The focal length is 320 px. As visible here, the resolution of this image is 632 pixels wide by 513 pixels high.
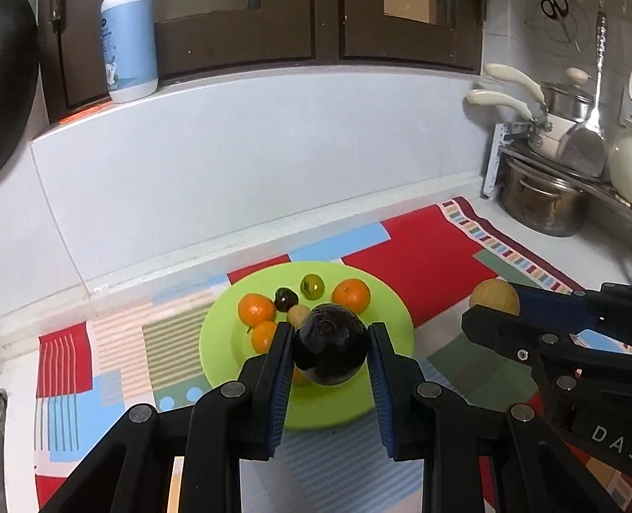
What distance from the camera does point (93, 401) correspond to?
9.76 inches

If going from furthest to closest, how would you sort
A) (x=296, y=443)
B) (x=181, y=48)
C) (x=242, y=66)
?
1. (x=242, y=66)
2. (x=181, y=48)
3. (x=296, y=443)

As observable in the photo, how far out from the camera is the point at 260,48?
339mm

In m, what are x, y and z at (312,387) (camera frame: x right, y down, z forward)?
(-0.004, 0.121, 0.271)

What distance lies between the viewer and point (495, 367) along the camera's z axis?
0.27 meters

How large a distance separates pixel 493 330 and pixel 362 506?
17.7cm

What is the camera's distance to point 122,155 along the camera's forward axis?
0.27 metres

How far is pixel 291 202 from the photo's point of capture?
41.2 centimetres

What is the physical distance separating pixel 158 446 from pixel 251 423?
2.6cm

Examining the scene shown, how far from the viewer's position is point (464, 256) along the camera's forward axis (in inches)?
16.96

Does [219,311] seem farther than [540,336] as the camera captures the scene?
Yes

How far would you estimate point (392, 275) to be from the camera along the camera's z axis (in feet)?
1.32

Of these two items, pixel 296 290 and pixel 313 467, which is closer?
pixel 313 467

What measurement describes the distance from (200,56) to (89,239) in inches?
10.10

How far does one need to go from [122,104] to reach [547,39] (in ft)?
2.44

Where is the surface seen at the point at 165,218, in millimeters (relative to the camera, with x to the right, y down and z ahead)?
(-177, -44, 337)

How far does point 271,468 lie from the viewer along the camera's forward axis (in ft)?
0.69
